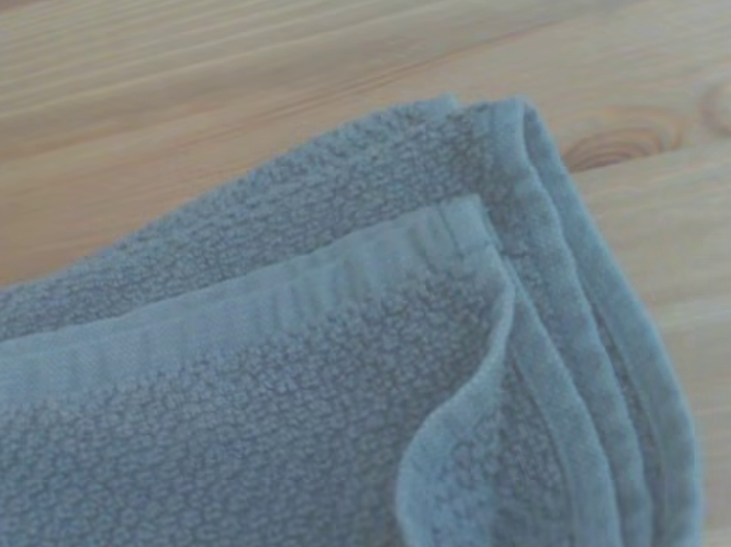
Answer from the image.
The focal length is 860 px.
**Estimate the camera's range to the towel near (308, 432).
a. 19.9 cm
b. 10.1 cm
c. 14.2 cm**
a.

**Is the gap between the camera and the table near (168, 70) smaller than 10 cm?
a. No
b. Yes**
a.

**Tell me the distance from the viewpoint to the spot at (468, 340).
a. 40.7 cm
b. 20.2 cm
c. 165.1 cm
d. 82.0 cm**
b.

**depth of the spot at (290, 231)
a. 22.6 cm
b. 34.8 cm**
a.

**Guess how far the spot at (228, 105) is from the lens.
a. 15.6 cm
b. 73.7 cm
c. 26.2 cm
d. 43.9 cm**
c.

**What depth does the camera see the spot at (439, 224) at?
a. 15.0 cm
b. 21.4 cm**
b.

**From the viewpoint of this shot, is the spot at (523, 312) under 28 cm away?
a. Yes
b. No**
a.

